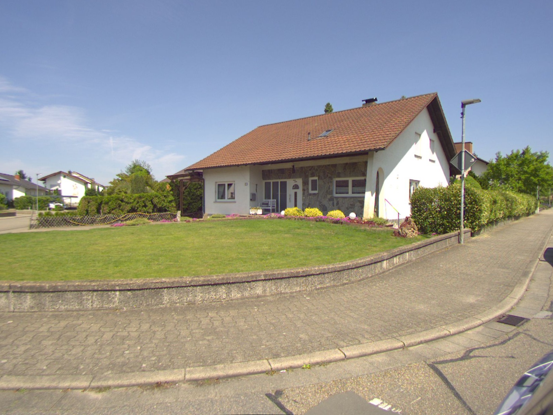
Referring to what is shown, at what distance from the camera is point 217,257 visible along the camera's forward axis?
860 centimetres

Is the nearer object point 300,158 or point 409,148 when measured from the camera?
point 300,158

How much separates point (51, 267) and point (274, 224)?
30.4 feet

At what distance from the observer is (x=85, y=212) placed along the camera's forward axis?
2170cm

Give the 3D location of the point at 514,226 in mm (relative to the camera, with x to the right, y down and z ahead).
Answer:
(12792, 986, 19206)

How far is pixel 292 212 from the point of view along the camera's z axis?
58.1 feet

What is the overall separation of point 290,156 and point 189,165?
29.9 feet

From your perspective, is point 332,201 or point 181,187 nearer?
point 332,201

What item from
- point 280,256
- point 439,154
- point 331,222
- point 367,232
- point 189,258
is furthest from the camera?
point 439,154

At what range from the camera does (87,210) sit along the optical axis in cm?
2251

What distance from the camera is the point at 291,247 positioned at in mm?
10228

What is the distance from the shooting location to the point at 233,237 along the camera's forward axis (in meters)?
12.2

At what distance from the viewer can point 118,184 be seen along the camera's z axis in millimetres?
41846

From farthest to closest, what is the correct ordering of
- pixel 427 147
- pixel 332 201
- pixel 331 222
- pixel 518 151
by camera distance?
pixel 518 151 > pixel 427 147 > pixel 332 201 > pixel 331 222

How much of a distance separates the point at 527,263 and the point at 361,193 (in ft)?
33.0

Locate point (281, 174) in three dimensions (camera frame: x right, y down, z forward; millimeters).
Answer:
(310, -1955, 21430)

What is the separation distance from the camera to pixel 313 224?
49.7ft

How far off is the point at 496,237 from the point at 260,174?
13145 millimetres

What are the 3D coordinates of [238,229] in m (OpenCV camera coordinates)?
(-1.62, 0.90, 14.40)

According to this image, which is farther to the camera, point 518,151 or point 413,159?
point 518,151

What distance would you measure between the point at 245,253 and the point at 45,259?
4.97m

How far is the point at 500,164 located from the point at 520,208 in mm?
14834

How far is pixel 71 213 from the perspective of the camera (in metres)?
21.3
